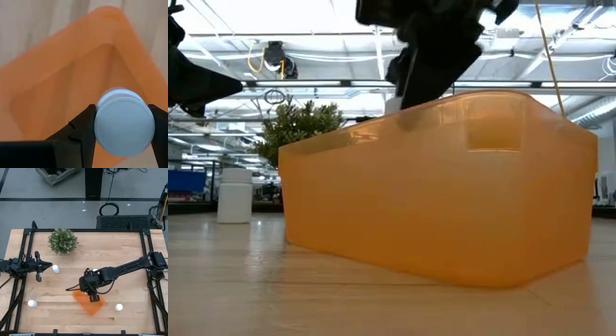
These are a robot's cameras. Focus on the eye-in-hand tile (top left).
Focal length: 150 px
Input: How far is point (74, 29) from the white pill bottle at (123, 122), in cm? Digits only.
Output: 15.2
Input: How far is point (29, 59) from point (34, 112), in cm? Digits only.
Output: 6.8
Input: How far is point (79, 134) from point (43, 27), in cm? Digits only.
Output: 17.7
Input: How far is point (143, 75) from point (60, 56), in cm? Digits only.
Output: 10.7
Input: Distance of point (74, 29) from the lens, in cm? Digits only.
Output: 19.9
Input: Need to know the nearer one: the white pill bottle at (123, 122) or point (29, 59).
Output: white pill bottle at (123, 122)
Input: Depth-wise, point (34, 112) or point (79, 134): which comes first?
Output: point (79, 134)
